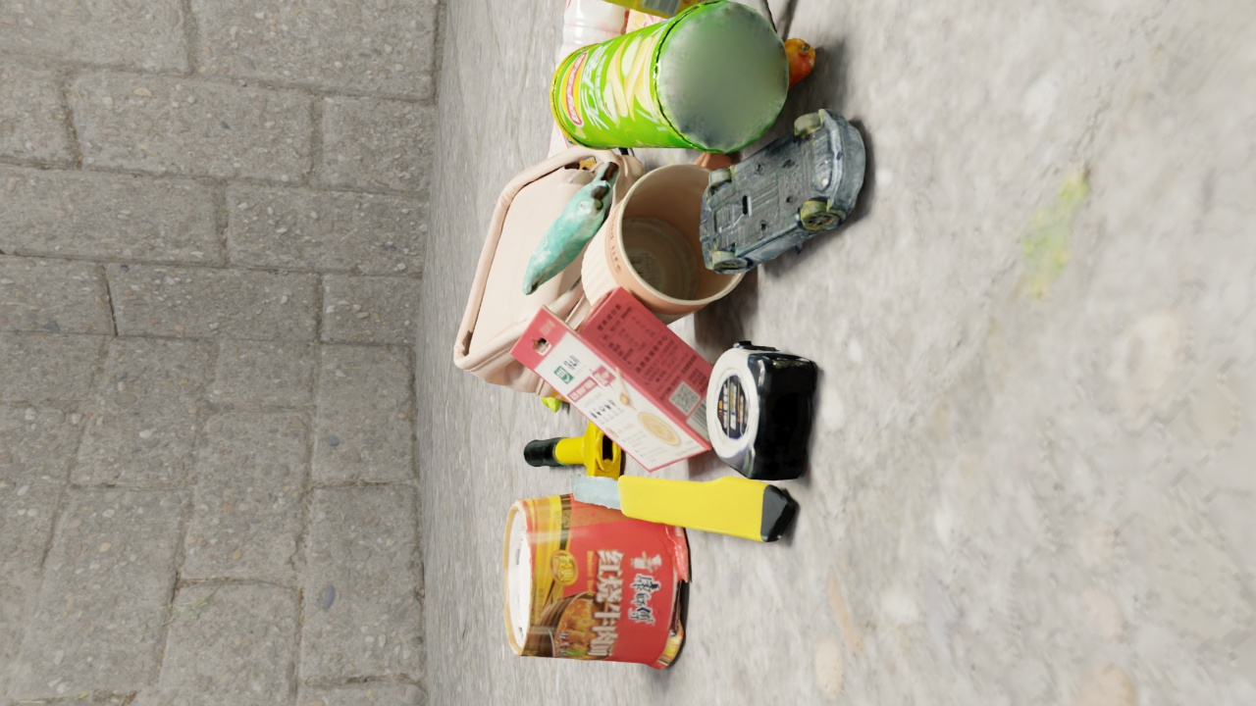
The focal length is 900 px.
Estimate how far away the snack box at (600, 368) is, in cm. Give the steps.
Edges: (542, 308), (709, 450)
Actual size ≈ 13.7 cm
Size in pixels = sqrt((709 - 542)^2 + (450 - 308)^2) = 219 px
Depth = focal length * actual size / size in pixels = 900 * 13.7 / 219 = 56.3 cm
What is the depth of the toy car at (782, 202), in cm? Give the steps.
Edges: (701, 246), (864, 143)
Actual size ≈ 9.8 cm
Size in pixels = sqrt((864 - 701)^2 + (246 - 143)^2) = 193 px
Depth = focal length * actual size / size in pixels = 900 * 9.8 / 193 = 45.7 cm
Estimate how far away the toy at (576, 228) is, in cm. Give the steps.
Edges: (618, 168), (523, 294)
Actual size ≈ 11.0 cm
Size in pixels = sqrt((618 - 523)^2 + (294 - 168)^2) = 158 px
Depth = focal length * actual size / size in pixels = 900 * 11.0 / 158 = 62.7 cm
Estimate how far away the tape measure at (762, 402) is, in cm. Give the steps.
Edges: (762, 346), (762, 480)
Actual size ≈ 7.1 cm
Size in pixels = 480 - 346 = 134 px
Depth = focal length * actual size / size in pixels = 900 * 7.1 / 134 = 47.7 cm
